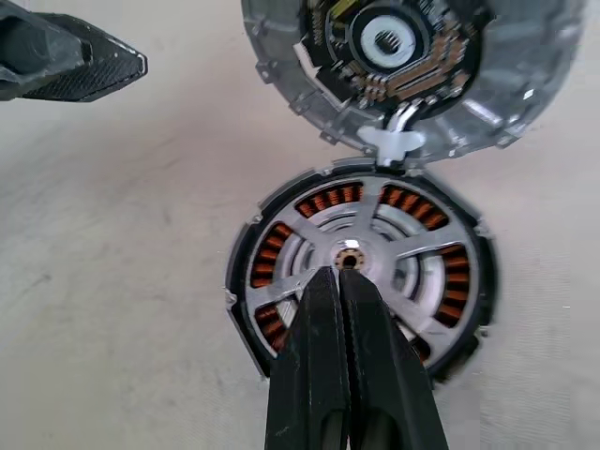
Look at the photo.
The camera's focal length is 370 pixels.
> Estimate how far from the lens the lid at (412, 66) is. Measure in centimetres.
10.5 cm
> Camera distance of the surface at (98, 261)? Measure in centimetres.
19.2 cm
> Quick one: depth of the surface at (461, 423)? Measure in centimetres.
11.2 cm
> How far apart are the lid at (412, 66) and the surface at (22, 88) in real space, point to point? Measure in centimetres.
12.4 cm
